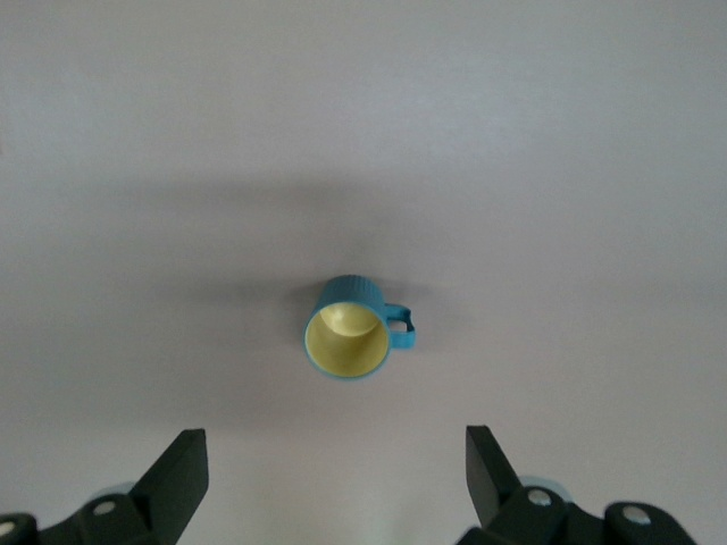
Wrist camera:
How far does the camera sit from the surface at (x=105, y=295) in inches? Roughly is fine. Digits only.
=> 19
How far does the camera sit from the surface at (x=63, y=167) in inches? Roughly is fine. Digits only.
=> 18
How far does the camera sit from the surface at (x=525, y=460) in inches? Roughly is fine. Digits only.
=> 21
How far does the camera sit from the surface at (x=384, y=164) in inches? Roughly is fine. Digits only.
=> 18
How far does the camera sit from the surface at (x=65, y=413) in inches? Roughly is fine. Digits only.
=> 21
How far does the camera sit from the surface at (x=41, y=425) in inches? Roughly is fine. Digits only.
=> 21
